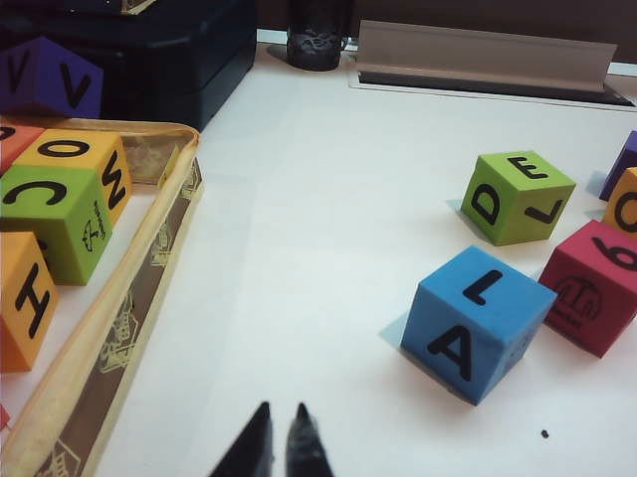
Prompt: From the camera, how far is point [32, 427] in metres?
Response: 0.157

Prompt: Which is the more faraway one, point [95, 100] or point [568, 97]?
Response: point [568, 97]

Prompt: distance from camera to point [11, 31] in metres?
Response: 0.360

